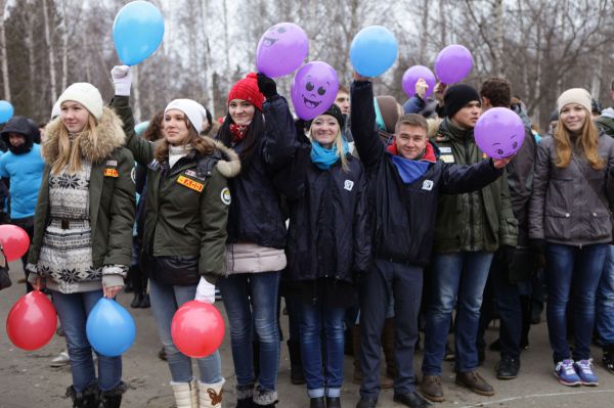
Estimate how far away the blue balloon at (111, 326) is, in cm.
312.9
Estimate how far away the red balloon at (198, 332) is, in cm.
302.5
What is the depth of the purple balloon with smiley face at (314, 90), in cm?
337.1
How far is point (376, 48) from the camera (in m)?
3.47
